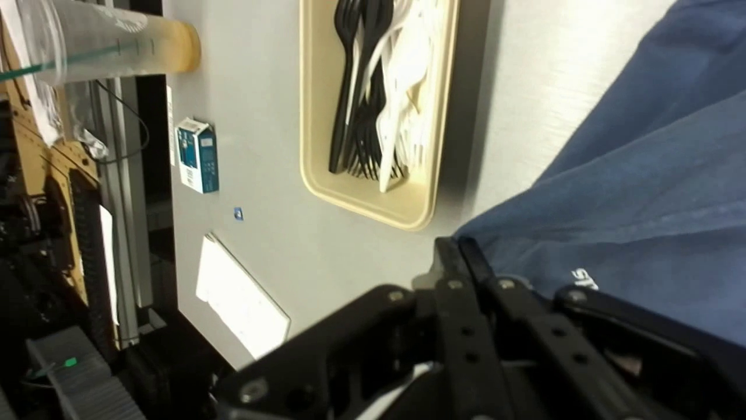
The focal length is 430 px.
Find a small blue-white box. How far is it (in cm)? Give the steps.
Location: (198, 154)
Endpoints: (193, 119), (200, 192)
Size in pixels = sqrt((200 - 193)^2 + (192 - 119)^2) = 73 px
Actual size: about 10.3 cm
Depth = focal length * actual size / size in pixels = 430 * 10.3 / 73 = 60.7 cm
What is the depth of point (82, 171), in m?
0.84
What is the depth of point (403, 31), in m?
0.35
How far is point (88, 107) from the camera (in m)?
0.74
